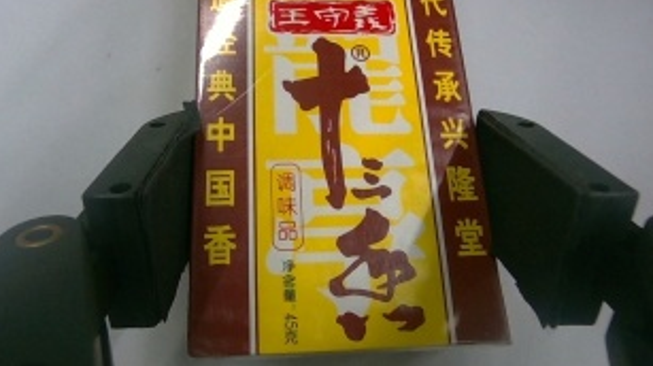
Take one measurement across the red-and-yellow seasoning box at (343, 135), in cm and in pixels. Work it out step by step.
Physical size ~ 5.2 cm
Edge pixels: (201, 135), (473, 135)
Size in pixels = 473 - 201 = 272 px
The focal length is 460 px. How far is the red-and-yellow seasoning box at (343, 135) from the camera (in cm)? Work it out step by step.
Depth = focal length * physical size / size in pixels = 460 * 5.2 / 272 = 8.8 cm
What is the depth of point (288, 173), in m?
0.084
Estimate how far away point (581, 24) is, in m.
0.153
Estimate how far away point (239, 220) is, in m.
0.081
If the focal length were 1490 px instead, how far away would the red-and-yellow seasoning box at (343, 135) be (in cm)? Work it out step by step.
Depth = focal length * physical size / size in pixels = 1490 * 5.2 / 272 = 28.5 cm
